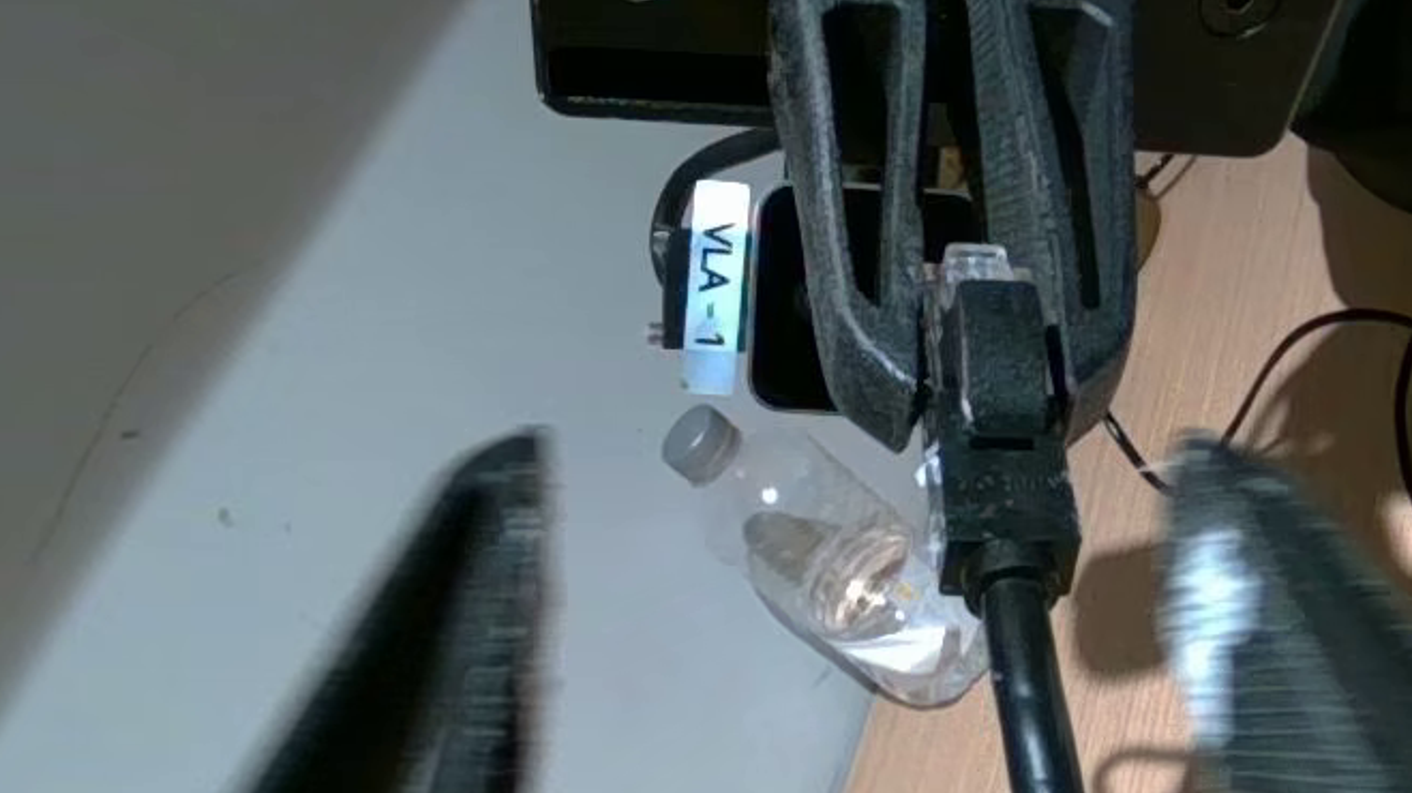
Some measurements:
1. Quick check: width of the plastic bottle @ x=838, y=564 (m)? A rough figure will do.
0.07 metres
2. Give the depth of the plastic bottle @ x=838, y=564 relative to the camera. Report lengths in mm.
631 millimetres
